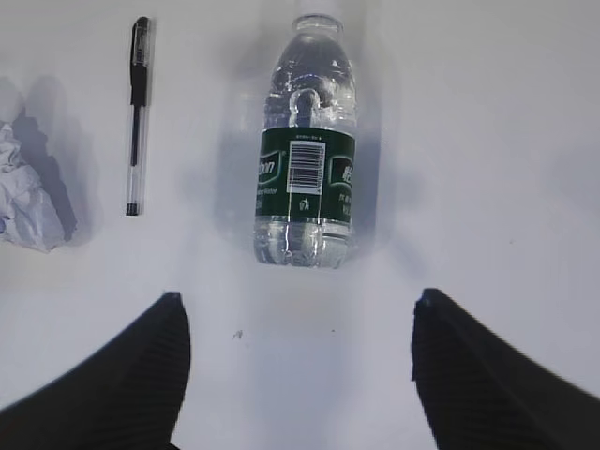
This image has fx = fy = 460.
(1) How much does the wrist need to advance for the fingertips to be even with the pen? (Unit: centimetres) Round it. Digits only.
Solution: 27
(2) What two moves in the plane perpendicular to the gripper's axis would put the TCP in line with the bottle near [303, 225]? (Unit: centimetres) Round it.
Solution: 1 right and 5 down
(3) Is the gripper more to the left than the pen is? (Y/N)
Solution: N
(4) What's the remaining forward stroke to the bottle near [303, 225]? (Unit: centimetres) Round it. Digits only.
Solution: 14
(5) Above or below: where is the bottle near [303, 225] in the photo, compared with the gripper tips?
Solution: above
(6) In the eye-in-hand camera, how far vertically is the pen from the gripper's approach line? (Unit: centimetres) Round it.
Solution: 5 up
